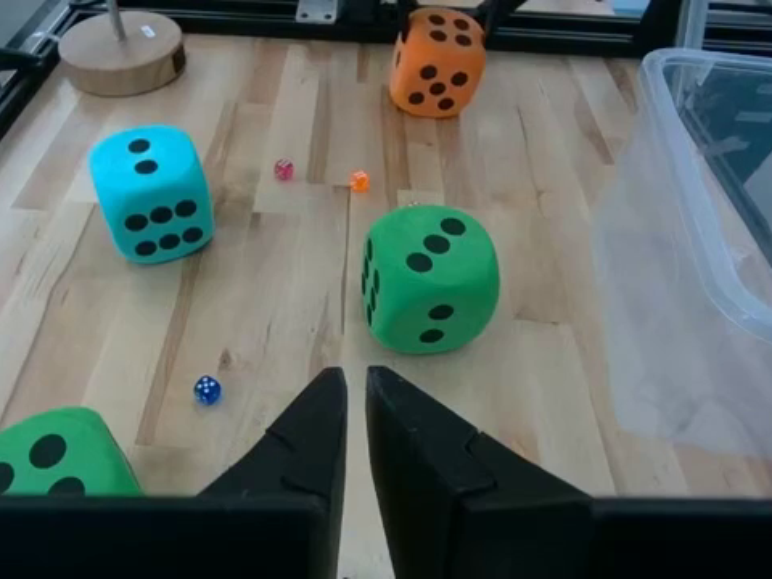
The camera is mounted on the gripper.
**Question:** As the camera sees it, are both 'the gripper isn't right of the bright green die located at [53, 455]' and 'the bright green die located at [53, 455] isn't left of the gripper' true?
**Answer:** no

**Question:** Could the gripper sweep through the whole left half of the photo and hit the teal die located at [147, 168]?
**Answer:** yes

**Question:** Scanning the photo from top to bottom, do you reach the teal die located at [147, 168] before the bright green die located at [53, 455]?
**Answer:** yes

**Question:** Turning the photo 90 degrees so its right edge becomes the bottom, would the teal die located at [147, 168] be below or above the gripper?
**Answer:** above

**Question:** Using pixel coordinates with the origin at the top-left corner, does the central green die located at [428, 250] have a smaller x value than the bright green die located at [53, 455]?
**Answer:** no

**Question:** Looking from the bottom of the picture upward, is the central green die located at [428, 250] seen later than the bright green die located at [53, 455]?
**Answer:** yes

